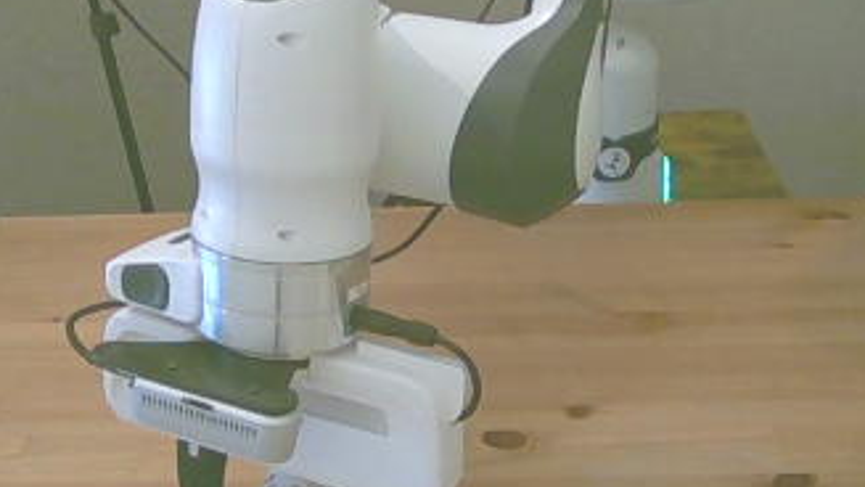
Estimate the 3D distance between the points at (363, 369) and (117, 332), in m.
0.143
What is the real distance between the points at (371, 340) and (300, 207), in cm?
7.9
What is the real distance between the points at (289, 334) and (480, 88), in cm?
14.7
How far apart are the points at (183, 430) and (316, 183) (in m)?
0.184
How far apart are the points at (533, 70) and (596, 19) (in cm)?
6.5
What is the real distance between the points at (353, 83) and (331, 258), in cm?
8.3
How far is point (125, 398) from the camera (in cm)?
56.0
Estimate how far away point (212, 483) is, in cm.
57.8
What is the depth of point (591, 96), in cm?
50.6
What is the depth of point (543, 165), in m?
0.493
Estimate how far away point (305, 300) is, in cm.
47.4
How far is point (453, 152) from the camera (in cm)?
50.0
